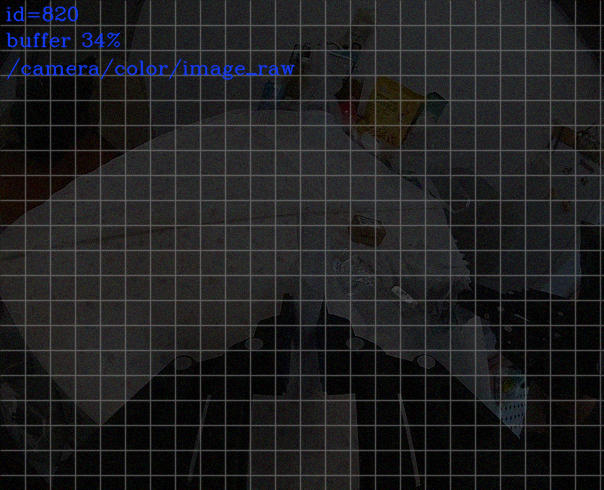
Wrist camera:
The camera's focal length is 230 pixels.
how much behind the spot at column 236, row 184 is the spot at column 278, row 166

8.7 centimeters.

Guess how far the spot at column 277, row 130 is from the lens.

51.6 centimeters.

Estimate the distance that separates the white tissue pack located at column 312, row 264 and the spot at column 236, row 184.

25.0 centimeters.

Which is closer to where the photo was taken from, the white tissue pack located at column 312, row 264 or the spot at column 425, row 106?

The white tissue pack located at column 312, row 264.

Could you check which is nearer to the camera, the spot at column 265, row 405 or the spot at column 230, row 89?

The spot at column 265, row 405.

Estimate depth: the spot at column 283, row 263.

25.1 centimeters.

